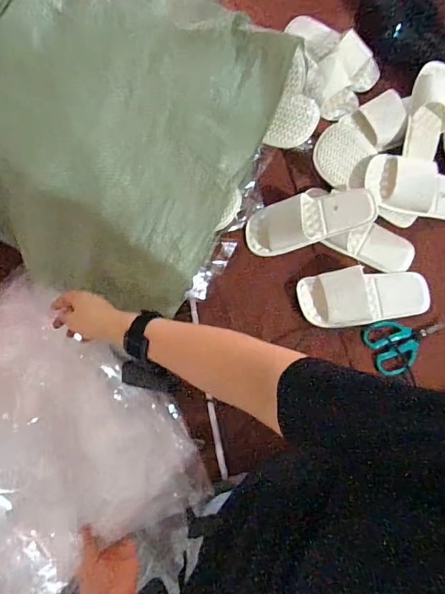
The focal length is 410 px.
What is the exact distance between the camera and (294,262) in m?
0.749

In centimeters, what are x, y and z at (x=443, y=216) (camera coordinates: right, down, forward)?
(42.1, -15.4, 77.2)

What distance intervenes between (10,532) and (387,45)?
3.815ft

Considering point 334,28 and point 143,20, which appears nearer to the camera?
point 143,20

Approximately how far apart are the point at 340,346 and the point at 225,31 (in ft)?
1.804

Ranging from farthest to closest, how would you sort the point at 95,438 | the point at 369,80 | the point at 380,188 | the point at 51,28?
the point at 369,80 > the point at 380,188 > the point at 95,438 > the point at 51,28

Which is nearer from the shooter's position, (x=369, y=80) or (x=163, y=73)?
(x=163, y=73)

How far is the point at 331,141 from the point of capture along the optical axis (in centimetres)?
74.6

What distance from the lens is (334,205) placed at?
0.730 metres

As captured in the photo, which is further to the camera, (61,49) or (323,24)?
(323,24)

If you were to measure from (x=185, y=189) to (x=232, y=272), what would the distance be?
7.61 inches

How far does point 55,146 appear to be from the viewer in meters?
0.558

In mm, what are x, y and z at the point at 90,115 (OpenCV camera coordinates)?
(-177, -244, 545)

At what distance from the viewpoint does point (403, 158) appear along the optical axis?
781 millimetres

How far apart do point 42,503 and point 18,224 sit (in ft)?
1.331

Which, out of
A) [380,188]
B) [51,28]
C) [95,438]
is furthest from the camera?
[380,188]

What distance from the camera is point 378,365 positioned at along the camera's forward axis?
0.698 metres

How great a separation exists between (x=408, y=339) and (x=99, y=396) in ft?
1.707

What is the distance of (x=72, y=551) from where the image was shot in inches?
22.21

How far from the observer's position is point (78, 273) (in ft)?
2.004

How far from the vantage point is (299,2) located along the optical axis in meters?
0.954

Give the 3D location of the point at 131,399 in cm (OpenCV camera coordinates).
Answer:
(-13.7, 15.4, 60.9)

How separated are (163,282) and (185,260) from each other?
0.160ft
